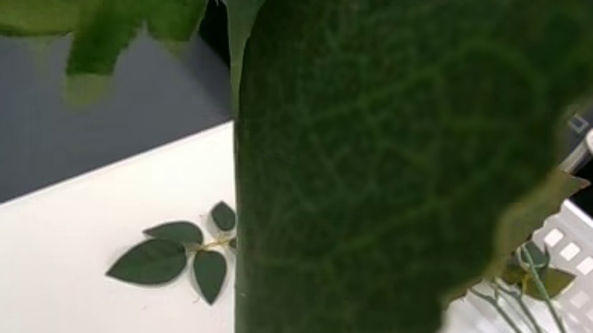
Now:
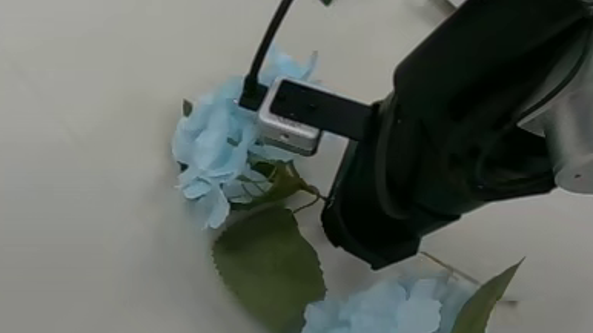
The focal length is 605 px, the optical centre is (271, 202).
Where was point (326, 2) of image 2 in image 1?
[210, 299]
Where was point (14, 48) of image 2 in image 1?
out of view
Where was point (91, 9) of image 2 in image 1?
out of view
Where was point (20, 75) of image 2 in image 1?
out of view
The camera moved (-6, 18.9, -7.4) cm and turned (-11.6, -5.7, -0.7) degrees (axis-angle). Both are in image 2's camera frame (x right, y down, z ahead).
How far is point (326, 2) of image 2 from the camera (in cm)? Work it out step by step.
In image 1: (210, 299)
Lens distortion: small
Corrected for the turn = (210, 299) rotated by (11.6, 5.7, 0.7) degrees = (271, 175)
Disparity in y = 175 − 2 = 173 px
Pixels from centre = 175 − 202 = -27 px
Depth = (focal length × move down − pixels from centre × move ahead) ÷ disparity = (605 × 18.9 − (-27) × (-7.4)) ÷ 173 = (11434.5 − 199.8) ÷ 173 = 11234.7 ÷ 173 = 64.9 cm
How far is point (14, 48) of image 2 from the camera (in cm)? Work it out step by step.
In image 1: out of view, so can't triangulate
Depth by eye ≈ 47.1 cm
